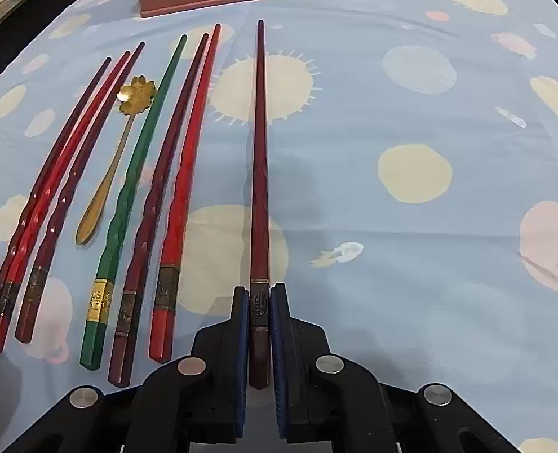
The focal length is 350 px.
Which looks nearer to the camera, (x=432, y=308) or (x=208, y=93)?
(x=432, y=308)

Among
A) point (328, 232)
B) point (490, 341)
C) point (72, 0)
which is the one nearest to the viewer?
point (490, 341)

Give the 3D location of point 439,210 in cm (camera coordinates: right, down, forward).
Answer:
(7.0, -0.6, 14.0)

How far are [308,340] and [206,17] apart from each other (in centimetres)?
27.4

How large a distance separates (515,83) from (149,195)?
0.756 feet

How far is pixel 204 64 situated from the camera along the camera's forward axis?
21.2 centimetres

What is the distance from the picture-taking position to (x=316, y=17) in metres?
0.229

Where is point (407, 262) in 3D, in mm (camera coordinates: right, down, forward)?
(51, 14, 131)

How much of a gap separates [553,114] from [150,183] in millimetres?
241

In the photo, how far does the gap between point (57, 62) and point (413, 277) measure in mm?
354

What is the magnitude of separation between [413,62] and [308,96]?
74mm

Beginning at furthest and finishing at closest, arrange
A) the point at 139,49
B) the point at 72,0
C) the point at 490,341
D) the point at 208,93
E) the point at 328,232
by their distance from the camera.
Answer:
the point at 72,0, the point at 139,49, the point at 208,93, the point at 328,232, the point at 490,341

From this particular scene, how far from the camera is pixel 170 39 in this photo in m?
0.244

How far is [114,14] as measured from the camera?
0.305 meters

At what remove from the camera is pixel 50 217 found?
165 mm

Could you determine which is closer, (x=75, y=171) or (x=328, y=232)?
(x=328, y=232)

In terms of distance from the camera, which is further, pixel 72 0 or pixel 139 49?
pixel 72 0

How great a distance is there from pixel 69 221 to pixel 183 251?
74 millimetres

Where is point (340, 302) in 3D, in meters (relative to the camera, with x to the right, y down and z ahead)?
(0.023, 0.029, 0.127)

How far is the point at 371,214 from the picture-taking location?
14.3 cm

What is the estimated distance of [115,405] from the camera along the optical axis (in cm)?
6.6

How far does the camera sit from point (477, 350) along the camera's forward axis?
0.358 feet

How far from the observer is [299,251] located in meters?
0.140
